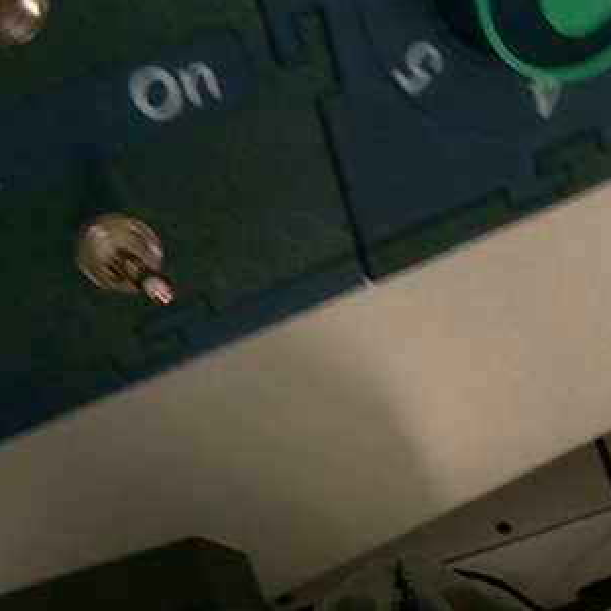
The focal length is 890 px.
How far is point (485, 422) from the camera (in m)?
0.373
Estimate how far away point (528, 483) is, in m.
0.565
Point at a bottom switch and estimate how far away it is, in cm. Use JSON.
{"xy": [119, 257], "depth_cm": 18.6}
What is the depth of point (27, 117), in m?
0.166
